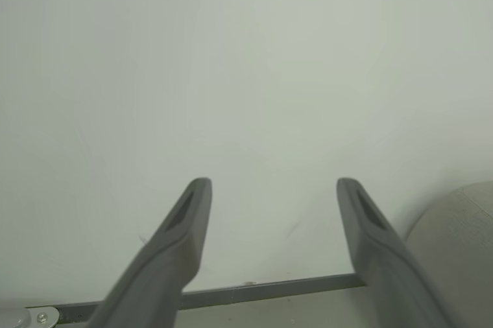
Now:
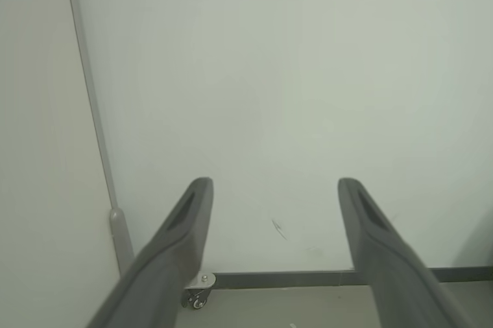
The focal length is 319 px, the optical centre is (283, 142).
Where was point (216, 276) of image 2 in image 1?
[61, 310]
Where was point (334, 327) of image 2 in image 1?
out of view
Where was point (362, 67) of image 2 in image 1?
[259, 40]
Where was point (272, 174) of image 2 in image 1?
[132, 179]
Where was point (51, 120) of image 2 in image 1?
out of view
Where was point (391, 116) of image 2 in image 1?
[294, 108]
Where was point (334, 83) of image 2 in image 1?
[219, 59]
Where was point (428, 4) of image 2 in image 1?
out of view
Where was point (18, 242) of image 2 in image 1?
out of view
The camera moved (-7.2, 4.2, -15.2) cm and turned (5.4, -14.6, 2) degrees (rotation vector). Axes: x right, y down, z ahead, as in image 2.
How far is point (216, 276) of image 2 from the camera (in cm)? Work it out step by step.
In image 1: (61, 310)
Lens distortion: too large to triangulate
Estimated depth: about 72.7 cm
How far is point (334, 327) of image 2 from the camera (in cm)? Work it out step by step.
In image 1: out of view, so can't triangulate
Estimated depth: about 65.7 cm
